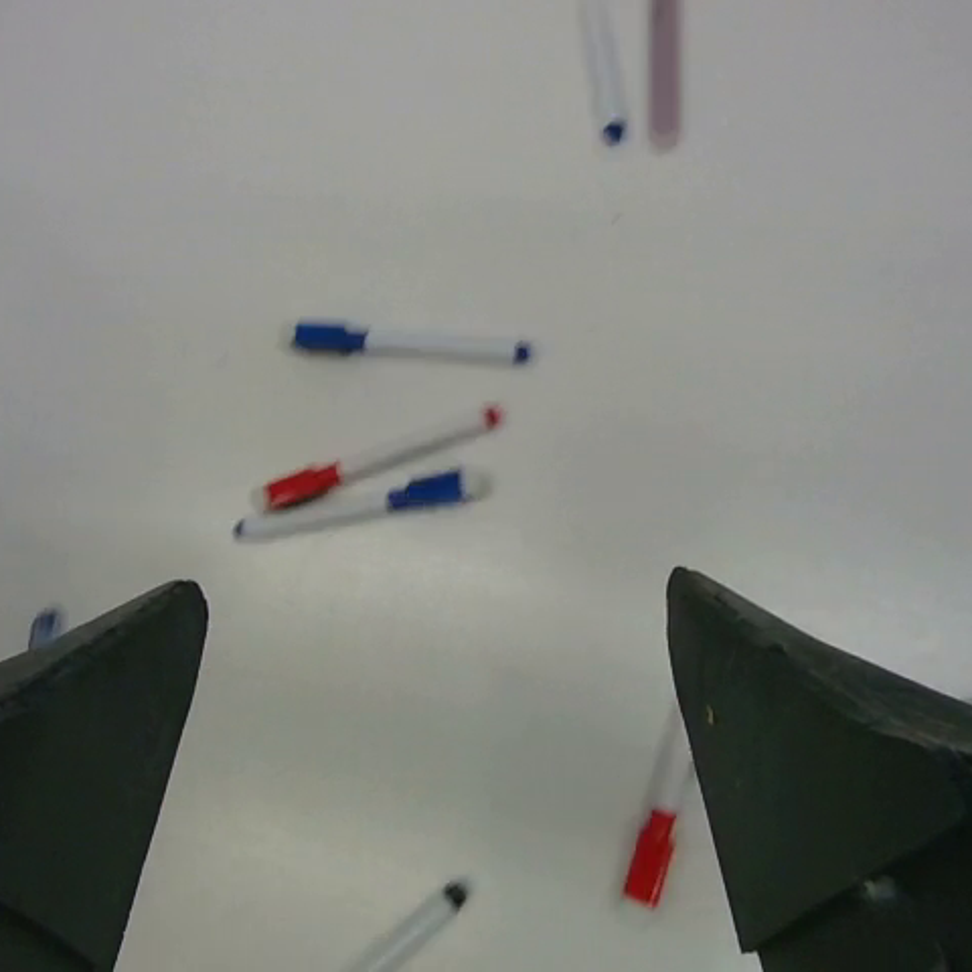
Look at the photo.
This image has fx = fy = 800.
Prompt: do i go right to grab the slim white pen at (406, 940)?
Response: no

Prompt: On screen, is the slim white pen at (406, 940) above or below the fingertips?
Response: below

